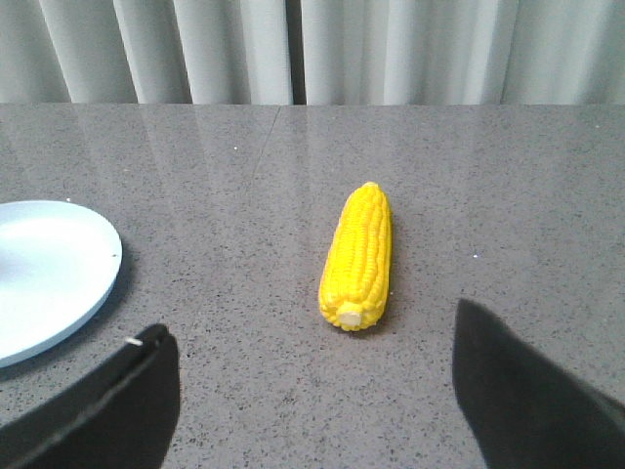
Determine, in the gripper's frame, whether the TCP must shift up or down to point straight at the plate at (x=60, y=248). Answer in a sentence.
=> The gripper should go down.
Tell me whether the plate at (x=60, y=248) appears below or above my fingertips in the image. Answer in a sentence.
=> In the image, the plate at (x=60, y=248) is above the fingertips.
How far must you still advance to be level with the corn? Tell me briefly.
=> Around 8.2 inches forward.
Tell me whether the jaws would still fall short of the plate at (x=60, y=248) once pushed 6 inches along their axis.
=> yep
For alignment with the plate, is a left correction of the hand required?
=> yep
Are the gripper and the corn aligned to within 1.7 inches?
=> nope
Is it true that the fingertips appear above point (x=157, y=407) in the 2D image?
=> Yep.
